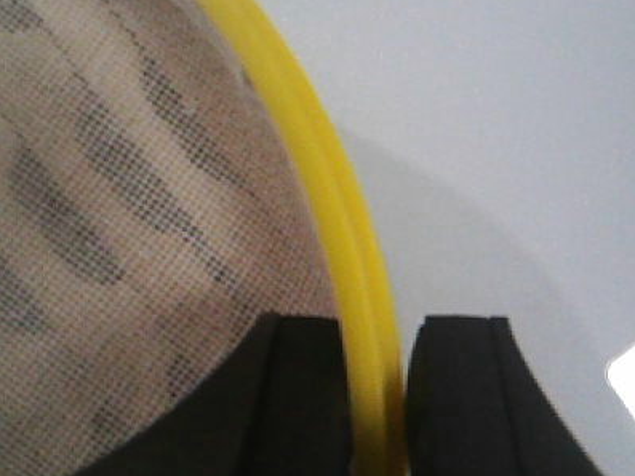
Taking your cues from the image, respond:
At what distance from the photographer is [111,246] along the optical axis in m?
0.15

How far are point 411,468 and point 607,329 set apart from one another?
162mm

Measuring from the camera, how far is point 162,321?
0.496 ft

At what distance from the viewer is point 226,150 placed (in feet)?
0.47

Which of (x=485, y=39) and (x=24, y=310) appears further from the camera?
(x=485, y=39)

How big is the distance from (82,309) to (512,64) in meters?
0.15

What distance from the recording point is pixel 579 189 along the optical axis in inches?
9.28

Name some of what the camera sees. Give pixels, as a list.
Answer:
- mesh liner [32, 160]

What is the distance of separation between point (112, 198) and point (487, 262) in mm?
125

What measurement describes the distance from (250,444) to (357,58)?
0.18 m

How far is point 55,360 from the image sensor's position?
0.507 ft

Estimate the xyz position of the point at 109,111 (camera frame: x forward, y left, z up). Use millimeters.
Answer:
(149, 38, 24)

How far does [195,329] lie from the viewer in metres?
0.15

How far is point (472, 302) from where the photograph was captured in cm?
23.5

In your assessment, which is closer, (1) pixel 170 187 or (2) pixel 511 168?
(1) pixel 170 187

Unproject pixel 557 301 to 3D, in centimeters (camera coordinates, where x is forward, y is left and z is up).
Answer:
(23.4, -7.2, -1.9)

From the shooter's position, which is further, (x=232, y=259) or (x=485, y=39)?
(x=485, y=39)

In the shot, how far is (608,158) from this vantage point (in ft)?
0.77
